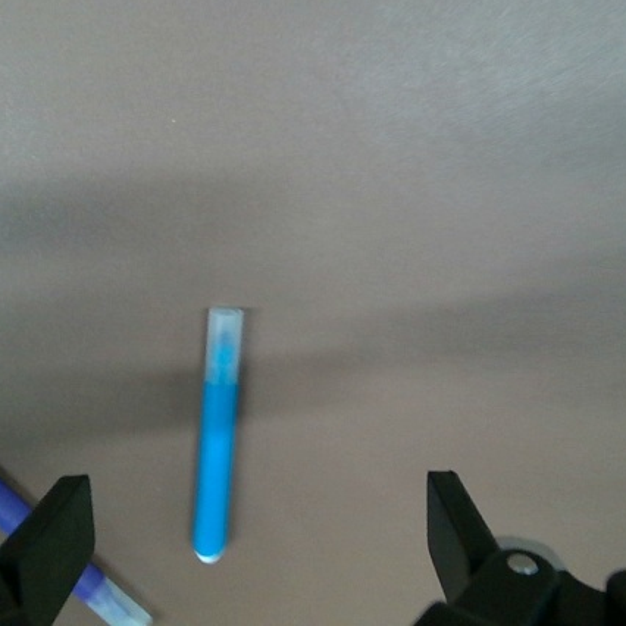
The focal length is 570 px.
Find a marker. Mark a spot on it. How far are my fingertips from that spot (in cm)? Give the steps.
Where the fingertips would meet: at (259, 482), depth ~ 16.4 cm
Marker: at (218, 448), depth ~ 27.4 cm
Forward = object depth - fingertip depth = 27.4 - 16.4 = 11.0 cm
Right of the fingertips ~ -2.7 cm
Down from the fingertips ~ 2.4 cm
Total distance = sqrt(forward**2 + right**2 + down**2) = sqrt(11.0**2 + (-2.7)**2 + 2.4**2) = 11.6 cm
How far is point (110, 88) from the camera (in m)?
0.24
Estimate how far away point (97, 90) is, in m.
0.24
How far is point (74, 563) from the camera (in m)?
0.14
